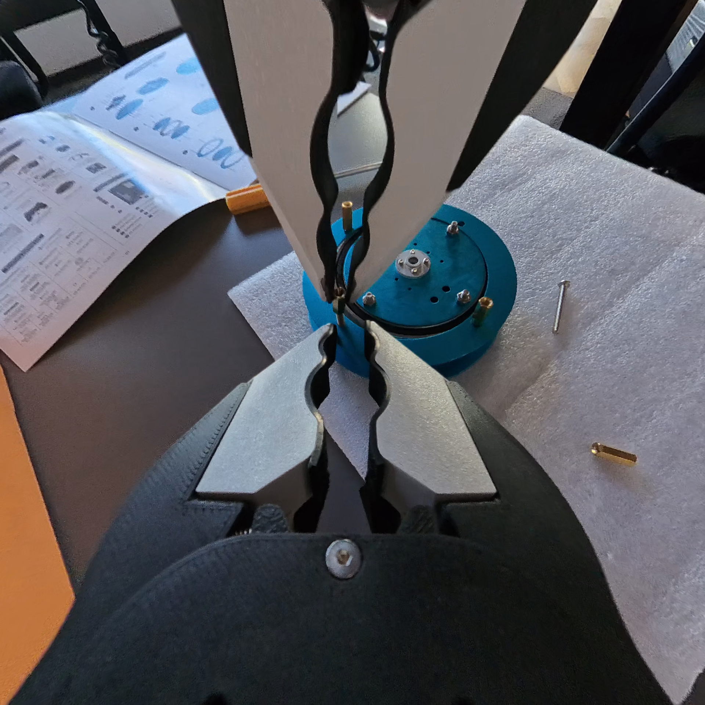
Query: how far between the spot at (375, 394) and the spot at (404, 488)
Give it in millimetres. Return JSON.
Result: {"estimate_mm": 44}
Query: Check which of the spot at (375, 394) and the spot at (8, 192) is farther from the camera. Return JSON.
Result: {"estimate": "spot at (8, 192)"}
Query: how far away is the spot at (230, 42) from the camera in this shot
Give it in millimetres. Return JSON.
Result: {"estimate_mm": 70}
